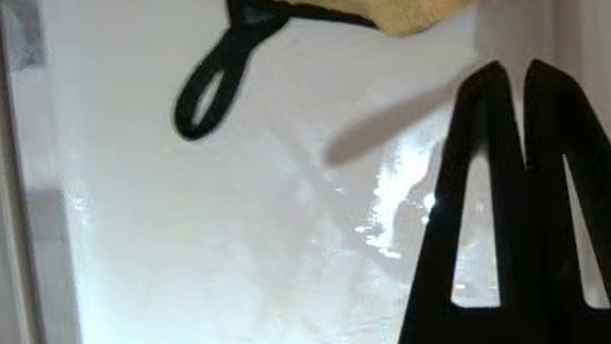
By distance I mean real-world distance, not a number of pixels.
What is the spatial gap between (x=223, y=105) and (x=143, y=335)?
10.7cm

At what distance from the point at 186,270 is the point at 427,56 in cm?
13.7

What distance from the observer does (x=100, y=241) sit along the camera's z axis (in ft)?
1.10

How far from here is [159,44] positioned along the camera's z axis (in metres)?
0.31

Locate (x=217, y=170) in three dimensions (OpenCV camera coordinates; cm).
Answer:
(-3.5, -0.1, 31.6)

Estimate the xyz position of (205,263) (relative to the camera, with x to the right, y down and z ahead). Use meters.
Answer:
(-0.040, 0.037, 0.324)

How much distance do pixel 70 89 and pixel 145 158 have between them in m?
0.04

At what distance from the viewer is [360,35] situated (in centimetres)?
28.8

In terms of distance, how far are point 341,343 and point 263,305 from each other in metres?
0.04

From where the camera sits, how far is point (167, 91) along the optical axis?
0.32 metres

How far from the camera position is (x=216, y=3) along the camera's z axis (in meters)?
0.30

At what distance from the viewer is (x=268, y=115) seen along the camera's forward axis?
1.002 feet

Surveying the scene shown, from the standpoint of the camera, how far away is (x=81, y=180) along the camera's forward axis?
334 mm

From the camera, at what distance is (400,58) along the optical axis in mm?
285

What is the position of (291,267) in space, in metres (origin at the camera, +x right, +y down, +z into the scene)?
(-0.005, 0.039, 0.314)

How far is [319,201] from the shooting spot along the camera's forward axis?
1.003 ft

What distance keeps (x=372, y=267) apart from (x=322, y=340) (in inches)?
1.52

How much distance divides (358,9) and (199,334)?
0.16 meters
